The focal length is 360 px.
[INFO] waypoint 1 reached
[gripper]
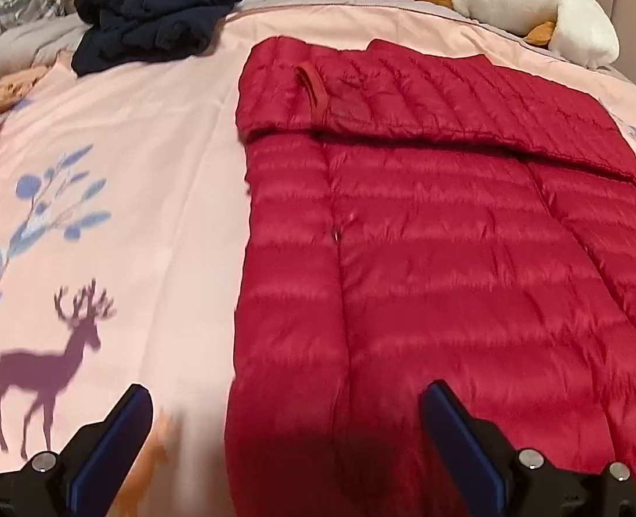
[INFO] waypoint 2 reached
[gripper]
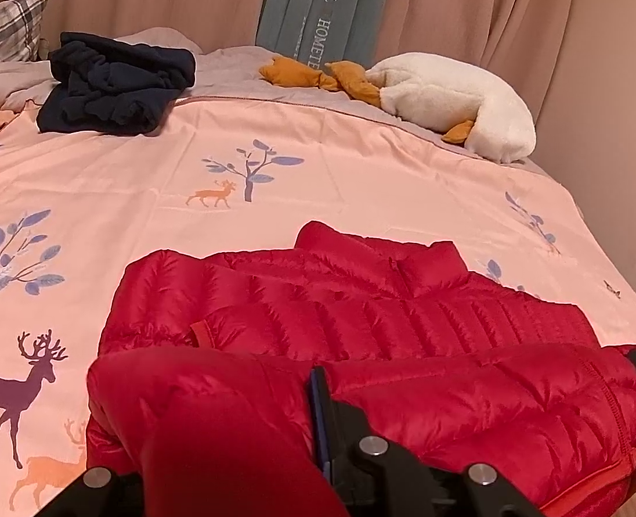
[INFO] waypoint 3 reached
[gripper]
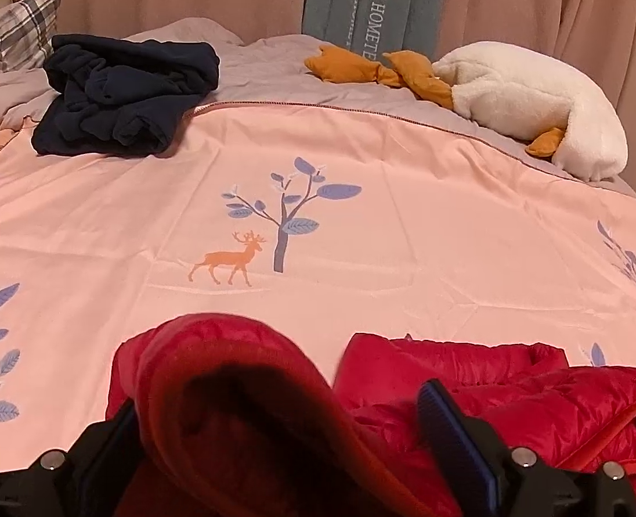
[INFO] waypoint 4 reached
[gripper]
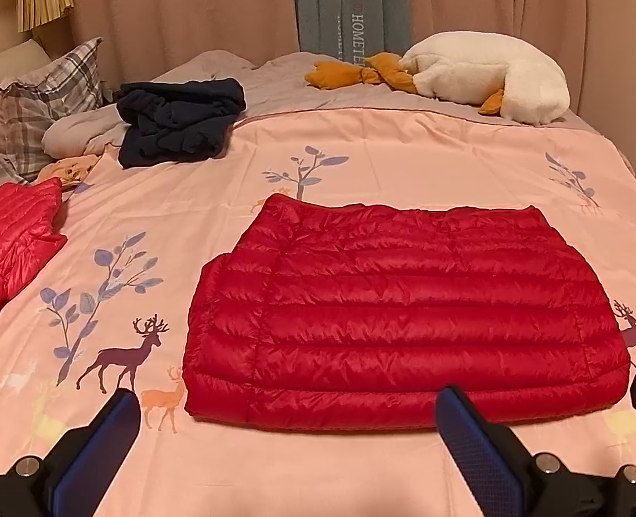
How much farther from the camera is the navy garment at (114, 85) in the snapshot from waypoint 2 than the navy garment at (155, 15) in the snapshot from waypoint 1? 0.073 metres
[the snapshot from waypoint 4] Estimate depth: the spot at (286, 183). 0.620 metres
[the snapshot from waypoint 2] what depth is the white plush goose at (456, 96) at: 0.768 metres
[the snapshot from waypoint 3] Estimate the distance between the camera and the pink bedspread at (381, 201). 0.439 metres
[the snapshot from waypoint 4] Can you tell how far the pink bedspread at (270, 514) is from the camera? 0.215 metres
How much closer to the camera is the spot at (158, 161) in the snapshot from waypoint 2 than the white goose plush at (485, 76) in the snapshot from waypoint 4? 0.269 metres
